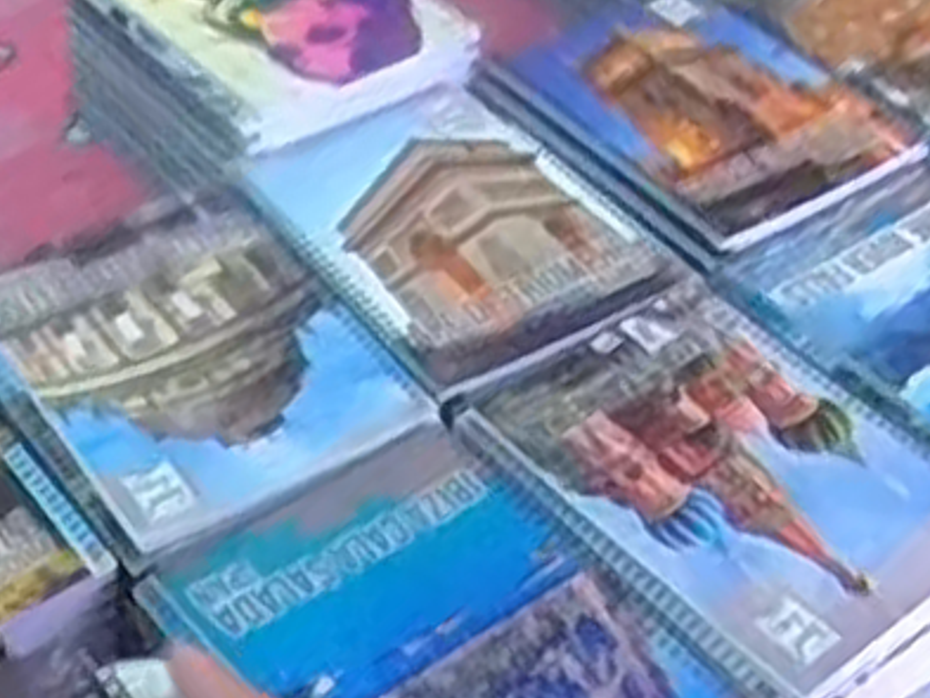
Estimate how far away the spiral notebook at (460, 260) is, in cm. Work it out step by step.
Opposite edges: (240, 182), (680, 271)
Physical span ≈ 22.1 cm
Span in the image = √((680 − 240)² + (271 − 182)²) = 449 px
Focal length ≈ 1610 px
Depth = focal length × physical span ÷ span in the image = 1610 × 22.1 ÷ 449 = 79.2 cm
